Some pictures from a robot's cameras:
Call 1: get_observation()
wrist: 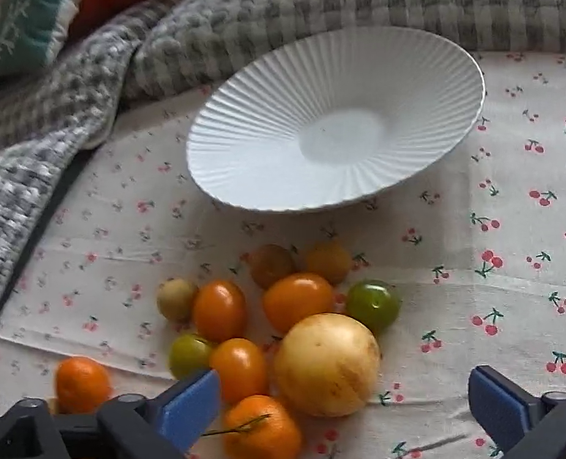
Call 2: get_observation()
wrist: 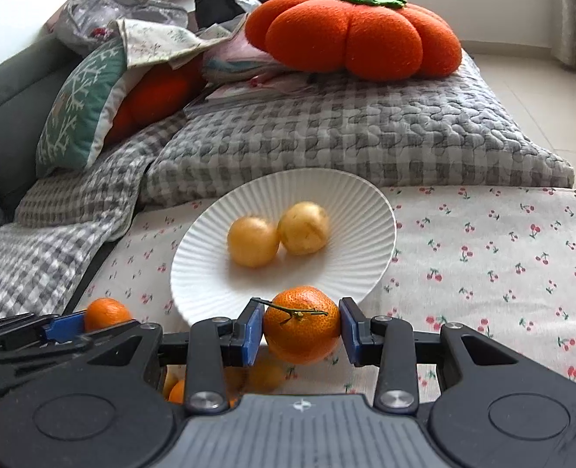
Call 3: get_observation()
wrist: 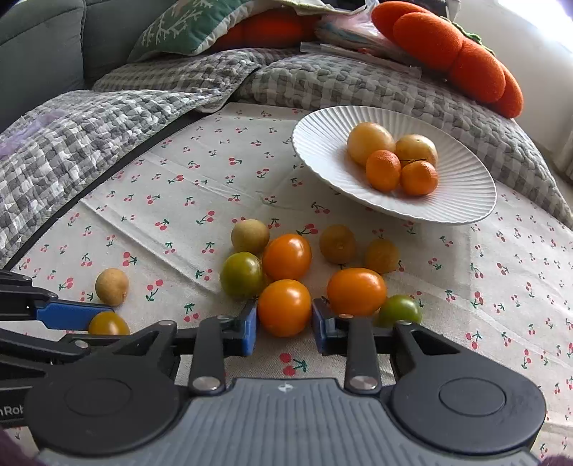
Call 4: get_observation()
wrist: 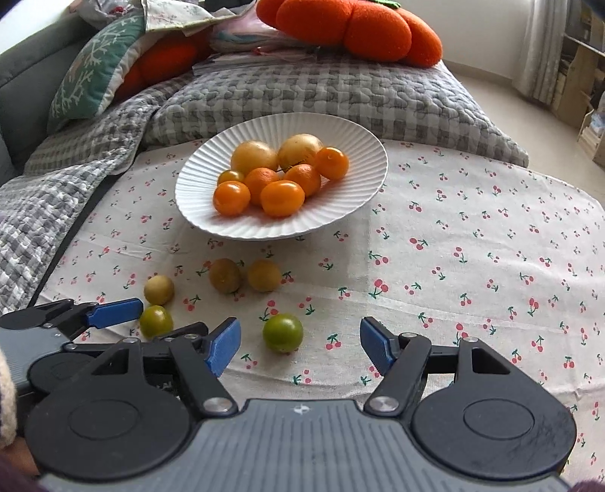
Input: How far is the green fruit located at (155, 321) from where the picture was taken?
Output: It's 7.7 inches away.
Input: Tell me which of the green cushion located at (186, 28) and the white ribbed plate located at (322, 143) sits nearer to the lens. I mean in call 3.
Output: Pretty sure it's the white ribbed plate.
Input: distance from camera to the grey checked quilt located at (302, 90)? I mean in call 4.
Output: About 13.5 inches.
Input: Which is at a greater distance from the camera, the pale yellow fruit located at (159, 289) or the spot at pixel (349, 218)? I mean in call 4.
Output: The spot at pixel (349, 218) is further.
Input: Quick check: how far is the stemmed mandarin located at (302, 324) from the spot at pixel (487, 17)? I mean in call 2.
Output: They're about 91.9 inches apart.
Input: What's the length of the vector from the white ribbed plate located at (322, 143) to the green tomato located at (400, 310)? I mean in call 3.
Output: Roughly 7.1 inches.
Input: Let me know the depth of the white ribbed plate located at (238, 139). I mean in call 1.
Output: I'd say 13.4 inches.
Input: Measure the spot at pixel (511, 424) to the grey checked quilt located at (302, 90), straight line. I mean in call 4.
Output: Just about 15.9 inches.
